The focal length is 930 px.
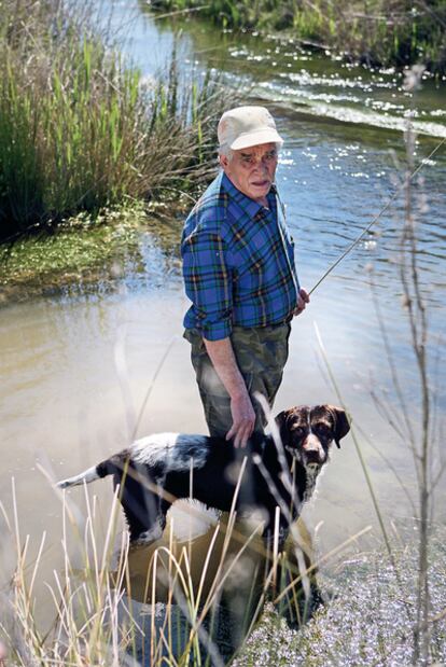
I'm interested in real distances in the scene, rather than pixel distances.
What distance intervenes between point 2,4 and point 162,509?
563 cm

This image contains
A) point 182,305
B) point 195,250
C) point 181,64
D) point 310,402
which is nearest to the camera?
point 195,250

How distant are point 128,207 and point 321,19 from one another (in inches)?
323

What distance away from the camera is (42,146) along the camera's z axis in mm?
6902

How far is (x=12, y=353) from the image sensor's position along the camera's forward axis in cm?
550

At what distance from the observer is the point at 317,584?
11.8 feet

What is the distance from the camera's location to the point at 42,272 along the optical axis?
21.8 feet

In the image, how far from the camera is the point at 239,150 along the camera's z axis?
3359mm

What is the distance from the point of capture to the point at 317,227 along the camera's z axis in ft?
25.4

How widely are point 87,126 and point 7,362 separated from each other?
2498 mm

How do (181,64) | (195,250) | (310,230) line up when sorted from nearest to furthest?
(195,250)
(310,230)
(181,64)

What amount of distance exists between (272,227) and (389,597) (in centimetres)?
145

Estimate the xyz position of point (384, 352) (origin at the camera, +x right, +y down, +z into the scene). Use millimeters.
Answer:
(960, 116, 5547)

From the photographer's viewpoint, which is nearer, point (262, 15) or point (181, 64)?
point (181, 64)

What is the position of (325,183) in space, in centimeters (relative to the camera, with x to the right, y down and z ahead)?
(98, -142, 884)

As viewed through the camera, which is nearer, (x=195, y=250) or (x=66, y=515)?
(x=195, y=250)

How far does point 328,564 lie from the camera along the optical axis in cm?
370

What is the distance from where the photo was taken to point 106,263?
688 cm

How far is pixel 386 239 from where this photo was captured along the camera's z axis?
23.9 ft

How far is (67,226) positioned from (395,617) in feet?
15.6

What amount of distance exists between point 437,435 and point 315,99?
26.3 ft

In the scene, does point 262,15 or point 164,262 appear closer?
point 164,262

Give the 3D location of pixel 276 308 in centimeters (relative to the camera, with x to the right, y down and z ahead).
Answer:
(20, -9, 356)
